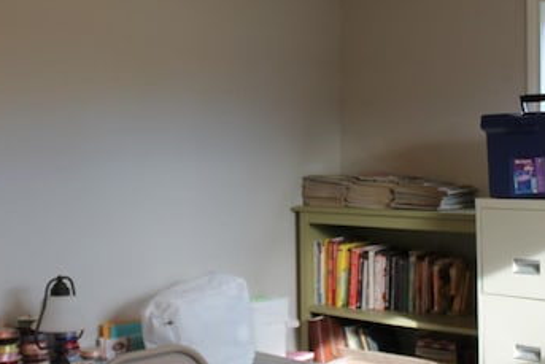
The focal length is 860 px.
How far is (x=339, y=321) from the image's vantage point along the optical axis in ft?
12.7

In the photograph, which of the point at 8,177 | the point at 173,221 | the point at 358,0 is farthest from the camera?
the point at 358,0

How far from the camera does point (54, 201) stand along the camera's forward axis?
115 inches

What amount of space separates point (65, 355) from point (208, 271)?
0.97 meters

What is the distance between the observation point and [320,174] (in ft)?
13.1

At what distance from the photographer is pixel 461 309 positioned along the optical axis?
3425 mm

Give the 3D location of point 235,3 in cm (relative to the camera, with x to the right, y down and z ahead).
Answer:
(-15, -73, 358)

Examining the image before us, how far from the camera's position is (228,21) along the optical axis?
3.55 m

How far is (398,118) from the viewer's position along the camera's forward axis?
12.7ft

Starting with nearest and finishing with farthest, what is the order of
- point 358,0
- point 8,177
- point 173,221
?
point 8,177 < point 173,221 < point 358,0

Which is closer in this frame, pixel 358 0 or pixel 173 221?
pixel 173 221

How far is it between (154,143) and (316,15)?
3.75 feet

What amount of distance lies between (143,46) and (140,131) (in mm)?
313

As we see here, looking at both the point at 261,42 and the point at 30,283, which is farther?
the point at 261,42

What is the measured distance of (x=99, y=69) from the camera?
3064mm

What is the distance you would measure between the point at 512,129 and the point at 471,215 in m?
0.43

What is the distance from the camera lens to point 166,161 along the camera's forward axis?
330 centimetres

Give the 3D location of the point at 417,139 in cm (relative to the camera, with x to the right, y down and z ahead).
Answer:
(63, -19, 381)

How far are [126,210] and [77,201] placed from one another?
8.7 inches

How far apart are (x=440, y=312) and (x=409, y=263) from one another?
235mm

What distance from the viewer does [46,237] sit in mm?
2906

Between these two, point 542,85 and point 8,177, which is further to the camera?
point 542,85

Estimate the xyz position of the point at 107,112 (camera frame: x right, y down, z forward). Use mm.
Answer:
(-591, -250, 3089)
